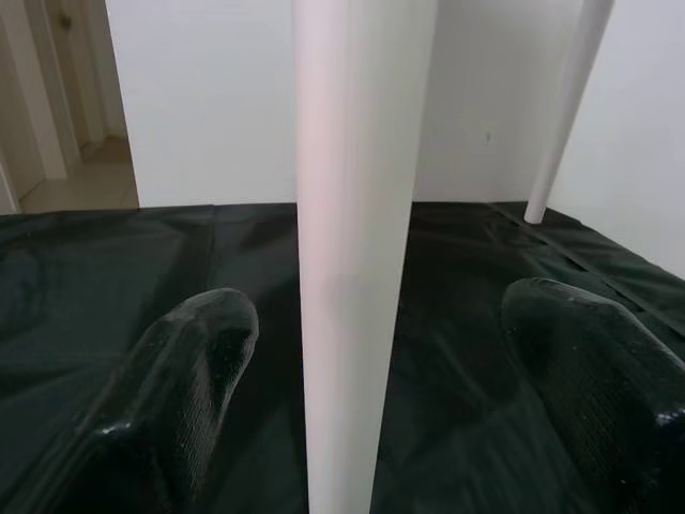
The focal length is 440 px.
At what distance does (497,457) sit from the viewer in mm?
270

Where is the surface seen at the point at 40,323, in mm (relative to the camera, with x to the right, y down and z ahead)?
(-246, 55, 343)

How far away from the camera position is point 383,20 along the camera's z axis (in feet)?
0.272

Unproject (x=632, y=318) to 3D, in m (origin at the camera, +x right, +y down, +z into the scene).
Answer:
(0.049, 0.011, 0.073)

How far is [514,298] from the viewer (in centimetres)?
9.6

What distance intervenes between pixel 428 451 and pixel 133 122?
50.0cm

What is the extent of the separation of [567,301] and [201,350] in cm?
6.6

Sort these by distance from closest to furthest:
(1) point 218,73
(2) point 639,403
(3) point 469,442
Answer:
1. (2) point 639,403
2. (3) point 469,442
3. (1) point 218,73

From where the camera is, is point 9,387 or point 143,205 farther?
point 143,205

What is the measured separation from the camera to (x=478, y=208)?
0.715 metres

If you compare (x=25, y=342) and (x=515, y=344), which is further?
(x=25, y=342)

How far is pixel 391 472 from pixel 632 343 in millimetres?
218

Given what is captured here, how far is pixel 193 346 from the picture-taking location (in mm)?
71

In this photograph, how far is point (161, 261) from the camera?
0.450 m

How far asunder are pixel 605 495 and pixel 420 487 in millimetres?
202

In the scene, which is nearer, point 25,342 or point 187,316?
point 187,316

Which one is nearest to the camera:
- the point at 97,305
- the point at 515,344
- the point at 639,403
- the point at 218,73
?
the point at 639,403

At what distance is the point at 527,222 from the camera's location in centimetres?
68.1

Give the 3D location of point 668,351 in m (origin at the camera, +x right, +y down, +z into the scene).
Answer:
(0.049, 0.015, 0.066)

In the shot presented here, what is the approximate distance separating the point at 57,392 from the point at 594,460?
319mm

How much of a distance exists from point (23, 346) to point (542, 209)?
65.5cm

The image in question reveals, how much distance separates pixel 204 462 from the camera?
7.6 centimetres

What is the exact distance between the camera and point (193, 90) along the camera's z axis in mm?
533
